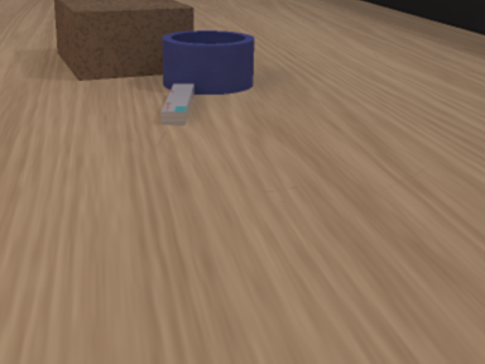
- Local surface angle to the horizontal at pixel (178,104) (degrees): 1 deg
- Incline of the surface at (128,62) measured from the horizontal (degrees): 90 deg
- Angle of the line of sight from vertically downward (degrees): 68 deg
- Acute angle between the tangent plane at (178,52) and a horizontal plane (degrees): 90 deg
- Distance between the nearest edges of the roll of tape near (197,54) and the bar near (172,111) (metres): 0.006 m
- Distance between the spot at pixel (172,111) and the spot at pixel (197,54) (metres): 0.107 m
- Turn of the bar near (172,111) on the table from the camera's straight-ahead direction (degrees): 0 deg
